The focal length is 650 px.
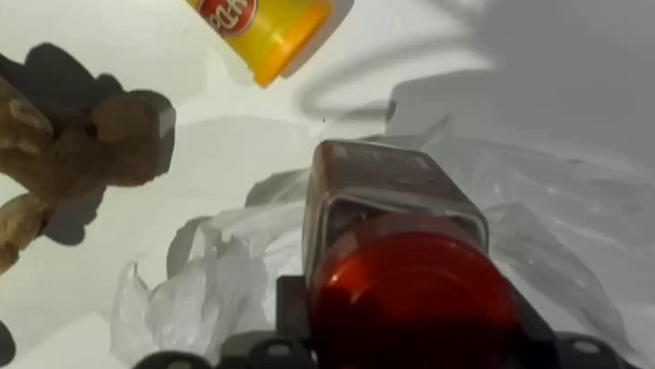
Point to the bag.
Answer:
[581,247]

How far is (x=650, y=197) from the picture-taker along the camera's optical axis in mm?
356

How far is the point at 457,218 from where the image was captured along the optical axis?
0.524 ft

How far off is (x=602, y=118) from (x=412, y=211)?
22.4 cm

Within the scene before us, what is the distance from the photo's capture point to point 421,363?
0.453ft

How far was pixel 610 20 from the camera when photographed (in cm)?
32.8

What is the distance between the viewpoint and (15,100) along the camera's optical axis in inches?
11.02

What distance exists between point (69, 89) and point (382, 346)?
0.267m

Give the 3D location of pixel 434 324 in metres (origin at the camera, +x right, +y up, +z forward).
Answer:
(0.022, -0.029, 0.137)

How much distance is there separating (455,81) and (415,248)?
8.54 inches

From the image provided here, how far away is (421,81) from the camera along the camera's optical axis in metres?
0.339

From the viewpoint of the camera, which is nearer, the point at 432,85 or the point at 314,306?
the point at 314,306

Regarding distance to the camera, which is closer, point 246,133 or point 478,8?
point 478,8

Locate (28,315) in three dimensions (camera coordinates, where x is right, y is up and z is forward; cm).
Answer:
(-19.1, -8.4, 39.9)

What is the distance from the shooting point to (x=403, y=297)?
13.6 centimetres

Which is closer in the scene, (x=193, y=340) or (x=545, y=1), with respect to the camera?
(x=193, y=340)

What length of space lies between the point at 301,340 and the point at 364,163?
0.076 meters

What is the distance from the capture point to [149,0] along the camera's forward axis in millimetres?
324
